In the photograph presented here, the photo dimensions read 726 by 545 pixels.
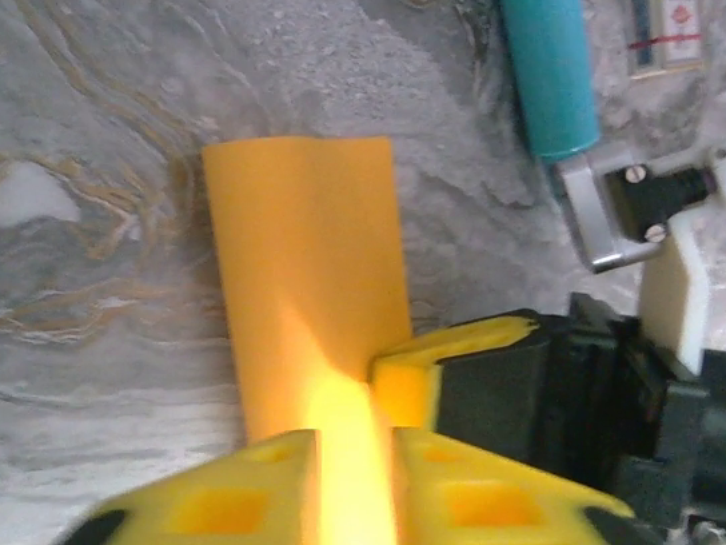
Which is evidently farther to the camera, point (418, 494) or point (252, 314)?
point (252, 314)

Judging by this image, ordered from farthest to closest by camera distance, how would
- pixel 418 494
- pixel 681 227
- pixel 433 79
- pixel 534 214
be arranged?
pixel 534 214
pixel 433 79
pixel 681 227
pixel 418 494

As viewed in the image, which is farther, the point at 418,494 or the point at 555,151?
the point at 555,151

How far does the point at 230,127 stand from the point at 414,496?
14.1 cm

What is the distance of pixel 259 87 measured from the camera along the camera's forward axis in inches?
7.04

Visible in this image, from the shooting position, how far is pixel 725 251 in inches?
17.41

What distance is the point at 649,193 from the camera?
0.159 metres

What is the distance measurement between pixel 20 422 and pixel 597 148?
19.1 cm

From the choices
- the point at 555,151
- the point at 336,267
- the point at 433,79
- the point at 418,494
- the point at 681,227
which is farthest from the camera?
the point at 555,151

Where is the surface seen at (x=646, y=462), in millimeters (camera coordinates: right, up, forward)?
(78, -53, 148)

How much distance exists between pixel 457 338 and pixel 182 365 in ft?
0.336

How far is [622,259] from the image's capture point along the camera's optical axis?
17.0cm

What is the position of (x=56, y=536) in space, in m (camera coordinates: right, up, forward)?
(-0.090, -0.077, 0.150)

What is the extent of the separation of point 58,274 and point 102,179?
0.099 ft

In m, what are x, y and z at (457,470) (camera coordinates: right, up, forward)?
(0.013, -0.027, 0.073)

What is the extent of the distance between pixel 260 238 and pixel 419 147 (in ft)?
0.285

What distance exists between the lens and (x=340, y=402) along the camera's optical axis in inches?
8.19

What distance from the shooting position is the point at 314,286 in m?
0.197

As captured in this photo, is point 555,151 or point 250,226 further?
point 555,151

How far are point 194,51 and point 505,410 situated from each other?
157 mm

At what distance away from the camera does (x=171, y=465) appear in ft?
0.556

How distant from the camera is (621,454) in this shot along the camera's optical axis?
0.500 feet

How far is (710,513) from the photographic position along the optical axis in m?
0.174
